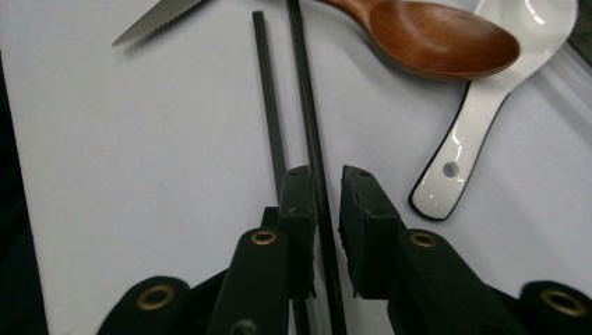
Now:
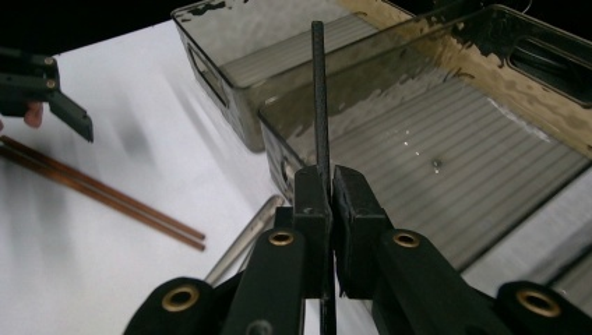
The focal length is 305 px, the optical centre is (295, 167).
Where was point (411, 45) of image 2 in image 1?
out of view
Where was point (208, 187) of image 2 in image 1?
out of view
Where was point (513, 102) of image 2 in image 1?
out of view
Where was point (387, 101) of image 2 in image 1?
out of view
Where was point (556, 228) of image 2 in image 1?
out of view
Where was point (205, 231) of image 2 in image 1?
out of view
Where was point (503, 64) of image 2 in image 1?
out of view
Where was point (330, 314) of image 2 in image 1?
on the gripper
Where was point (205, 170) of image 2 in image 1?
out of view
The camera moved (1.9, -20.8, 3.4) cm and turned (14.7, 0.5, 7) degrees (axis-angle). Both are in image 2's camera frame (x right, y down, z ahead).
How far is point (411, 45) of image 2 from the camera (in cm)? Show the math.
Match in image 1: out of view, so can't triangulate
Depth by eye ≈ 25.7 cm
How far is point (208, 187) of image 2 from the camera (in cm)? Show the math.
Match in image 1: out of view, so can't triangulate
Depth by eye ≈ 26.5 cm
